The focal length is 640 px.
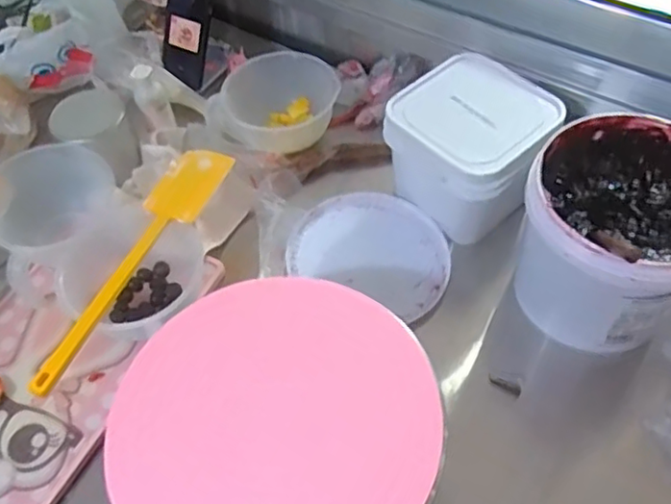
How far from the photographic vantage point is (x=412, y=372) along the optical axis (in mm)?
566

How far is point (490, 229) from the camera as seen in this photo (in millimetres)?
813

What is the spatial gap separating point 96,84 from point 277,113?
0.926 feet

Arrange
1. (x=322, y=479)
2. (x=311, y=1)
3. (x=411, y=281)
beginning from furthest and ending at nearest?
(x=311, y=1) > (x=411, y=281) > (x=322, y=479)

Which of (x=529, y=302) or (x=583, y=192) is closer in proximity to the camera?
(x=583, y=192)

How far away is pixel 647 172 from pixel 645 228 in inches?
2.74

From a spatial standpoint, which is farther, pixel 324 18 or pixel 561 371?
pixel 324 18

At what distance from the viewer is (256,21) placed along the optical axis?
1.090 meters

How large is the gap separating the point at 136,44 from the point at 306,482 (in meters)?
0.714

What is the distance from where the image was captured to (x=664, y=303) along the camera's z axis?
63.7cm

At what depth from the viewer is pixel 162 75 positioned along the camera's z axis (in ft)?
3.070

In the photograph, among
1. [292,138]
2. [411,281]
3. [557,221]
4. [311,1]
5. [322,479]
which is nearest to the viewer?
[322,479]

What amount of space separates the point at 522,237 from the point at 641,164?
0.164 m

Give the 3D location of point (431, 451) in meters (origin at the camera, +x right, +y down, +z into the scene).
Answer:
(0.079, 0.166, 0.533)

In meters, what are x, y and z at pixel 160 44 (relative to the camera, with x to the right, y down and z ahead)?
(-0.273, -0.322, 0.997)

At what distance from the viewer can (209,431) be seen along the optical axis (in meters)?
0.552

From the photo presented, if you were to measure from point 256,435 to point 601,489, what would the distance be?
1.783 ft

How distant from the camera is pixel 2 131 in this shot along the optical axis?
2.841 ft

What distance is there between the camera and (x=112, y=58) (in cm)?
97.7

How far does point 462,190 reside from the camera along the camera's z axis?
0.739 meters

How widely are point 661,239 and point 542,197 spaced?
119mm

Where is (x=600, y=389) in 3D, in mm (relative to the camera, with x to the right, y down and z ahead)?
(326, 169, 791)

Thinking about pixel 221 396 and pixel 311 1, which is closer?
pixel 221 396
